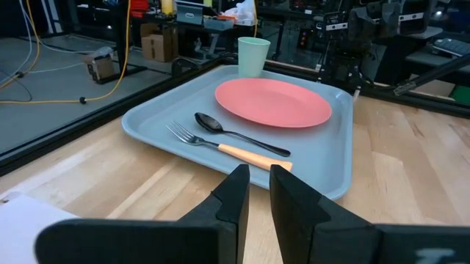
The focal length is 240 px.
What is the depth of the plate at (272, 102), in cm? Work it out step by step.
Actual size ≈ 24.6 cm
Opposite edges: (216, 90), (330, 115)
Size in the image = √((330 − 216)² + (115 − 90)²) = 117 px
Depth = focal length × actual size / size in the image = 240 × 24.6 / 117 = 50.5 cm
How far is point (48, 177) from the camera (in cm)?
29.9
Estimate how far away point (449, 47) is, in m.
1.00
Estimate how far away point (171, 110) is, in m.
0.47
